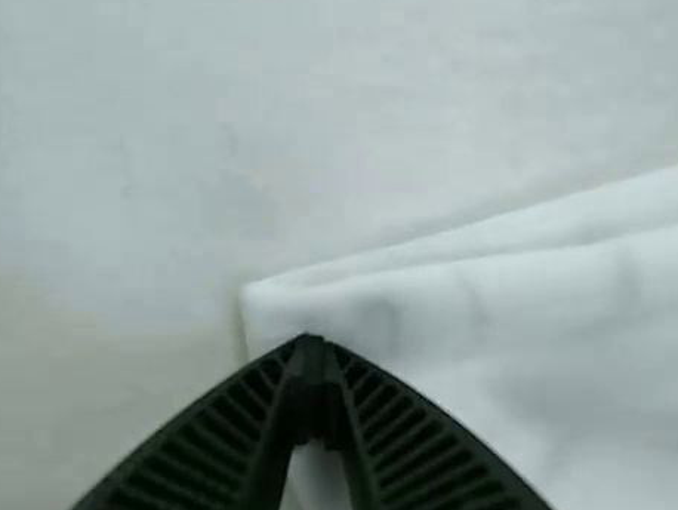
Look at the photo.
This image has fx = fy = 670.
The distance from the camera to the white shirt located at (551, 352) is 146 mm.
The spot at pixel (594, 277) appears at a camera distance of 142 mm.
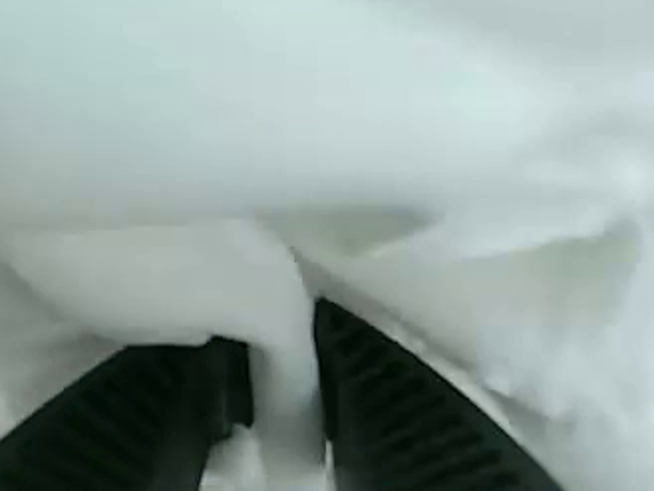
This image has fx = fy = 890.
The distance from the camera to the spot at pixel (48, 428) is 103 mm.
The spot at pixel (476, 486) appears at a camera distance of 99 mm.
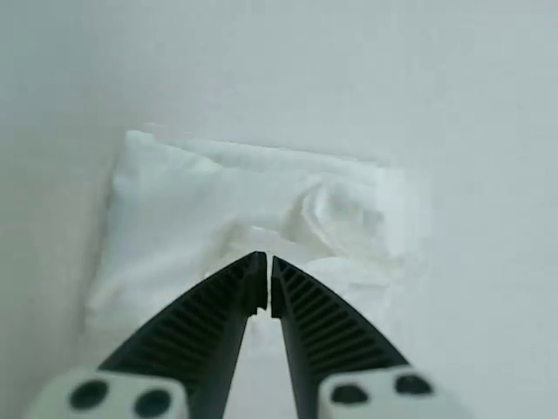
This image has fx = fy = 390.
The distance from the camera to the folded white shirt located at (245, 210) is 236 mm.
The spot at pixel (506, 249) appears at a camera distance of 237 mm.
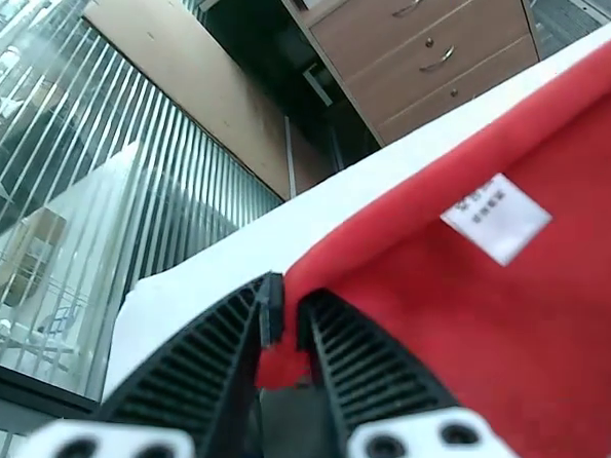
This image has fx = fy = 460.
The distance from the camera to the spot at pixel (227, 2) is 1758 mm.
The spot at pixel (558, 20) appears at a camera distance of 1678 mm.
